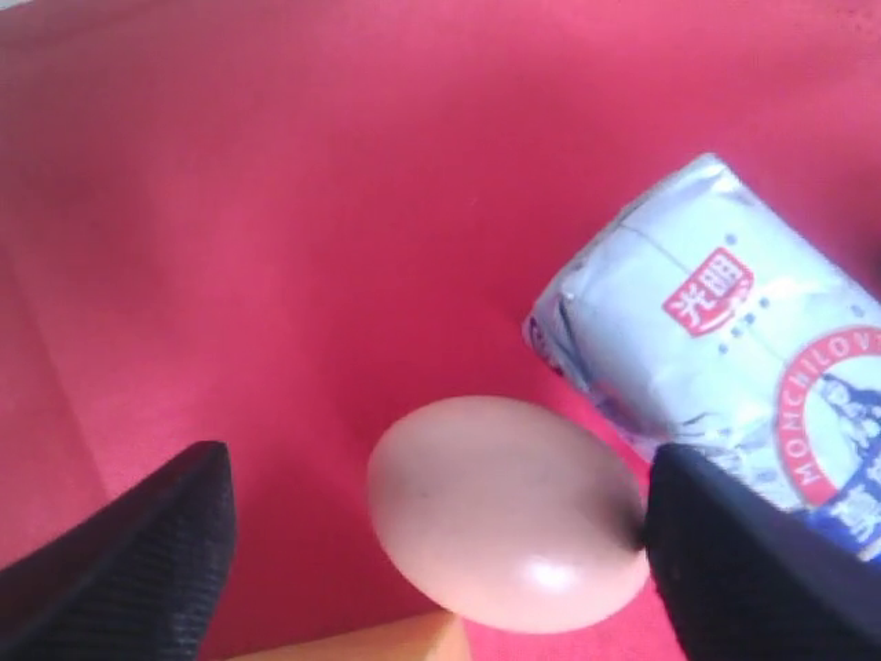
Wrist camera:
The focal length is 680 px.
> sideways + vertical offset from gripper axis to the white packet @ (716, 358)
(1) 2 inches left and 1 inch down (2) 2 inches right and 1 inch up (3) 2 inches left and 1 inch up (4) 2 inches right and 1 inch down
(2)
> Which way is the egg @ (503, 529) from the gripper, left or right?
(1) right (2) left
(1)
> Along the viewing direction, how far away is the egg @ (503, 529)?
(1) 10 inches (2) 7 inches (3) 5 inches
(3)
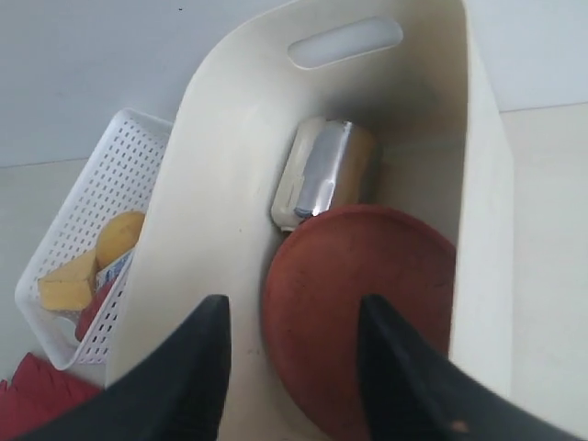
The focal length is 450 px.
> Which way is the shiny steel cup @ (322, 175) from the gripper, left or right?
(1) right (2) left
(1)
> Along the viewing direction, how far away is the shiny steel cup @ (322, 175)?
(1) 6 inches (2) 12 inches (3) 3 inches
(2)
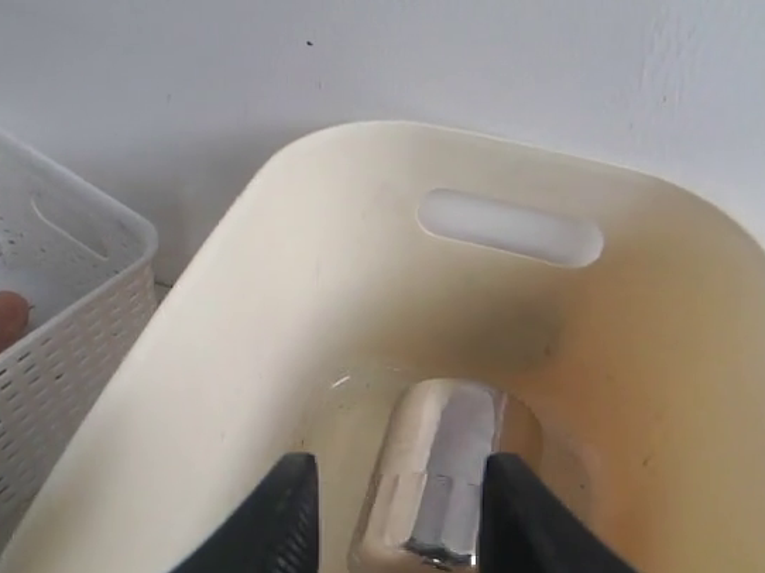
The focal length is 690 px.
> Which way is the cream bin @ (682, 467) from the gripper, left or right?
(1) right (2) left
(1)
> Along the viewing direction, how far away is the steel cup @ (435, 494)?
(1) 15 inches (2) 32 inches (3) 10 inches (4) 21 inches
(3)
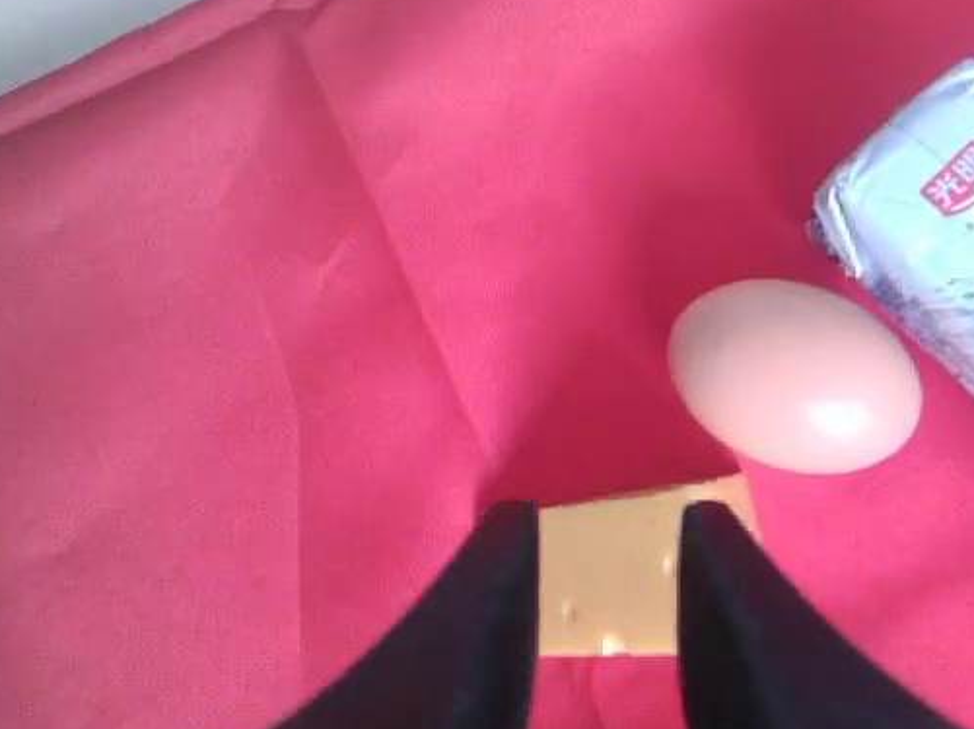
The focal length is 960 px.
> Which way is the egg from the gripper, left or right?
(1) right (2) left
(1)
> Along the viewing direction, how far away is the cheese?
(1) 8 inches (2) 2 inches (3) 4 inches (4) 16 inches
(1)
